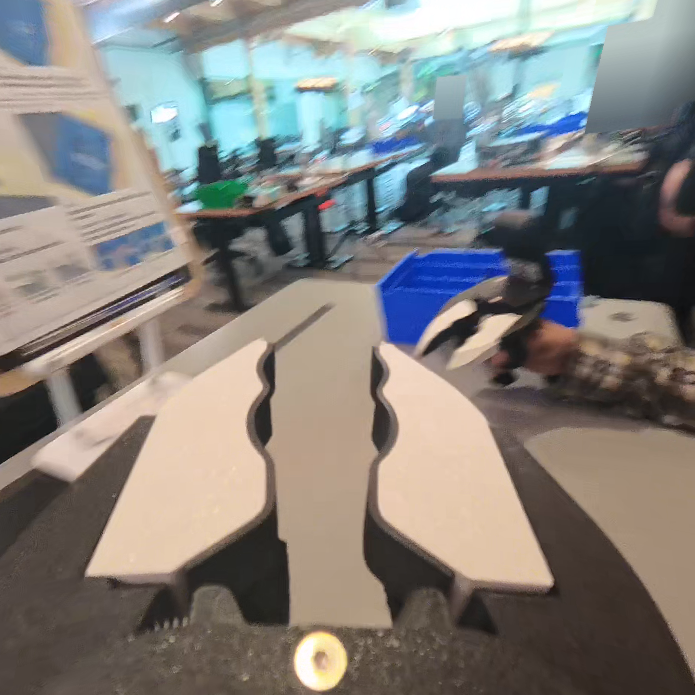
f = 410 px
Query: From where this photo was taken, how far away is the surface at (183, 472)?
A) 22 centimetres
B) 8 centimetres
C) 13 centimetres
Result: B
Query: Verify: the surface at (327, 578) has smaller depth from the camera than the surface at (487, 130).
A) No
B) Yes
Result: B
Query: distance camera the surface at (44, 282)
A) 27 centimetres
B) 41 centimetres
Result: B
